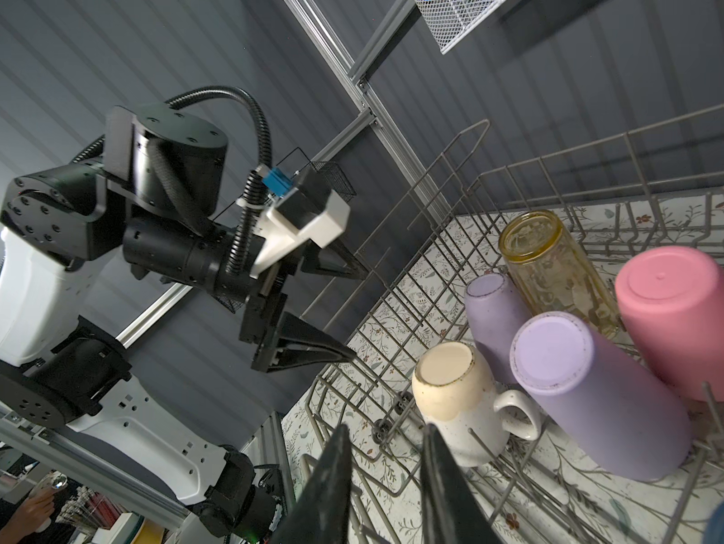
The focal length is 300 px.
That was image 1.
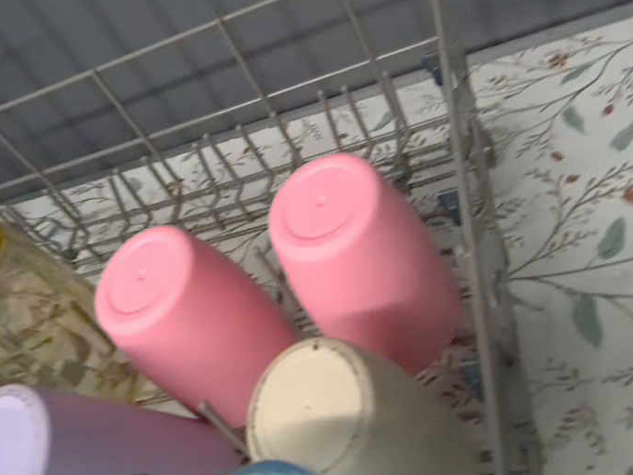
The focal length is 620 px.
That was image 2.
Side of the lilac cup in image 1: right.
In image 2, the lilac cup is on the left.
